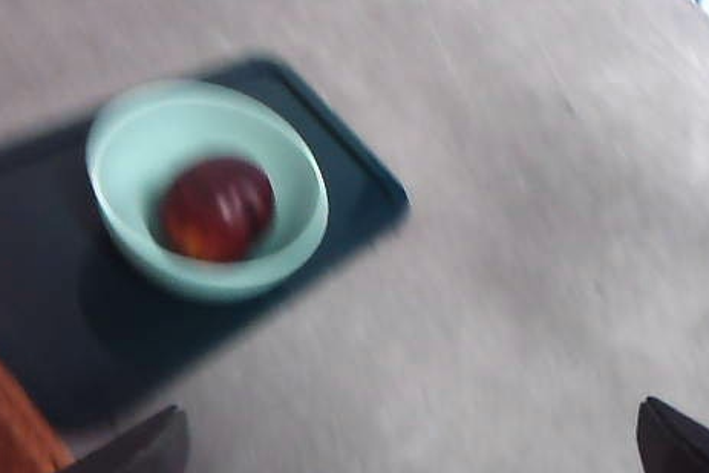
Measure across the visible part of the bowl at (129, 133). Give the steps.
Real span ≈ 12.3 cm
Opposite edges: (106, 227), (309, 149)
Span in the image = √((309 - 106)² + (227 - 149)²) = 217 px
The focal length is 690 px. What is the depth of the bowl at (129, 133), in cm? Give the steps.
Distance = focal length · real span / span in the image = 690 · 12.3 / 217 = 39.1 cm
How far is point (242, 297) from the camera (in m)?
0.405
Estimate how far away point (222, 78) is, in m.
0.489
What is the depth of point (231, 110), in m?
0.410
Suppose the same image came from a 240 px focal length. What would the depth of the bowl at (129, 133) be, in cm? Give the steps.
Distance = focal length · real span / span in the image = 240 · 12.3 / 217 = 13.6 cm
